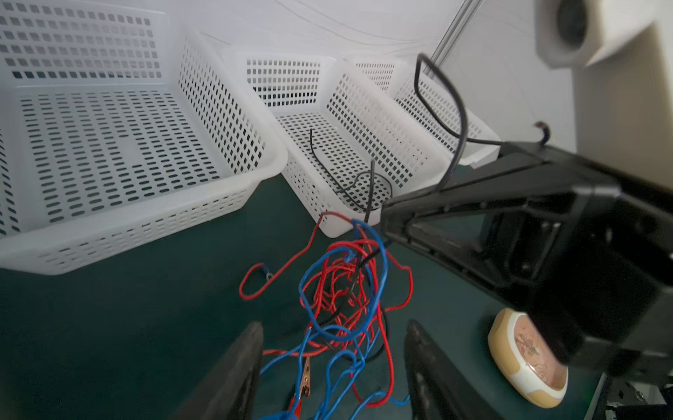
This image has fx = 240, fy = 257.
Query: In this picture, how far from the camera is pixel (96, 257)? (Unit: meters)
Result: 0.22
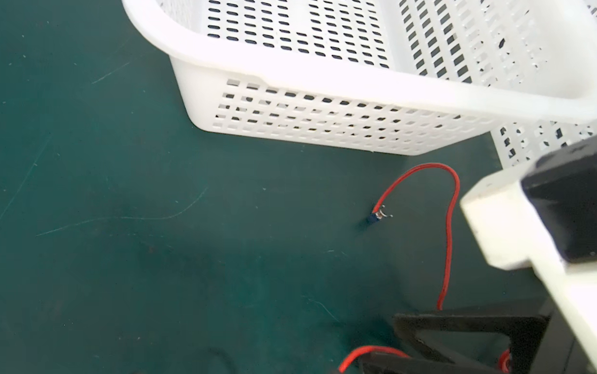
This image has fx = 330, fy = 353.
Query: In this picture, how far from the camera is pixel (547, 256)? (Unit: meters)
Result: 0.12
